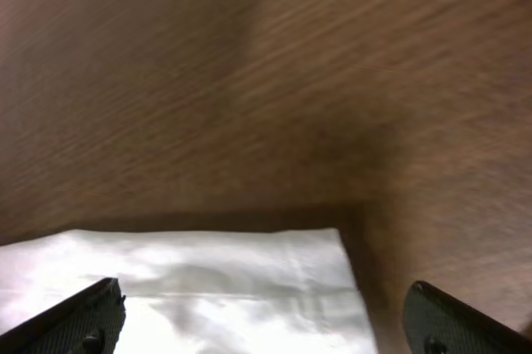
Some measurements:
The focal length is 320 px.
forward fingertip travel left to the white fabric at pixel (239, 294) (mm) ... 31
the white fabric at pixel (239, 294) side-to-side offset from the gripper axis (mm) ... left by 10
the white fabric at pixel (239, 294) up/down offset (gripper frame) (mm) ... down by 30
